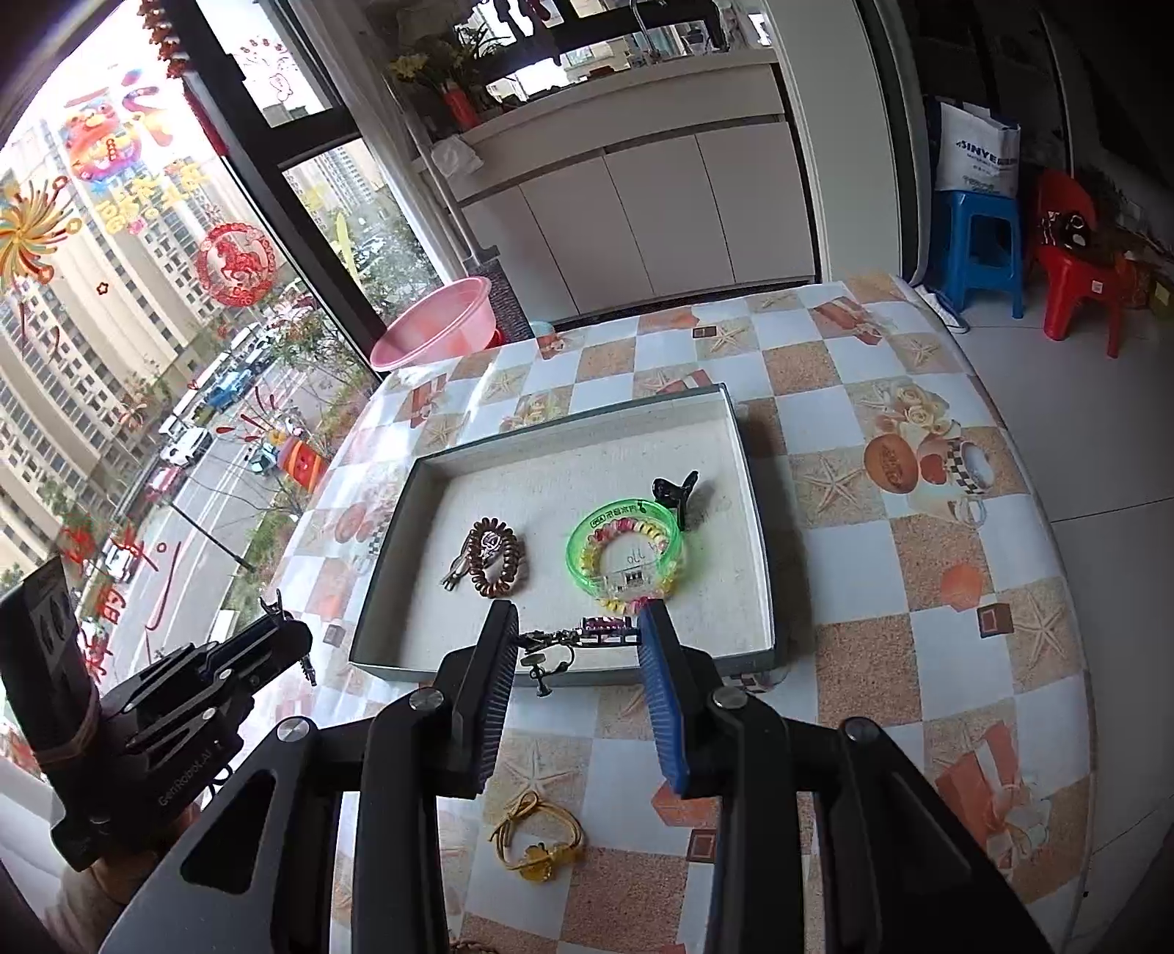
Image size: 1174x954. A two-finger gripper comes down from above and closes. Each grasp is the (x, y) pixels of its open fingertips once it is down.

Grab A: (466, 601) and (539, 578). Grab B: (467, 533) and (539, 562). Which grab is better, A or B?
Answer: B

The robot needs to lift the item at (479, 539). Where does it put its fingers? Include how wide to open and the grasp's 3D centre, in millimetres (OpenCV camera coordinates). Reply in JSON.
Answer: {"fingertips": [[462, 567], [526, 545]], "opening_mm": 56, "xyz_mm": [-61, 41, 330]}

